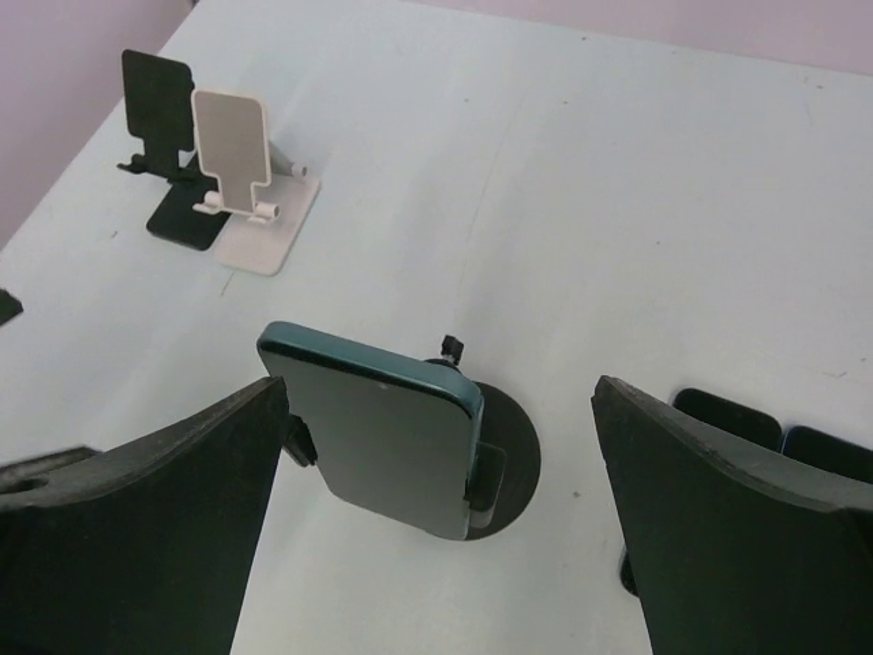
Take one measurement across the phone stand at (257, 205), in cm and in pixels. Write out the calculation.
Actual span ≈ 14.6 cm
Edges: (254, 98), (259, 273)
Span in pixels = sqrt((259 - 254)^2 + (273 - 98)^2) = 175 px
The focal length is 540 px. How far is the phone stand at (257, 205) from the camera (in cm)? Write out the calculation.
Depth = focal length * actual span / span in pixels = 540 * 14.6 / 175 = 45.1 cm
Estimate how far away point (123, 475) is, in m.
0.082
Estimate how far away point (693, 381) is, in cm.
39.2
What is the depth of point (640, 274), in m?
0.431
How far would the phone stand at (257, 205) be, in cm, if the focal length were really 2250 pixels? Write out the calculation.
Depth = focal length * actual span / span in pixels = 2250 * 14.6 / 175 = 187.7 cm
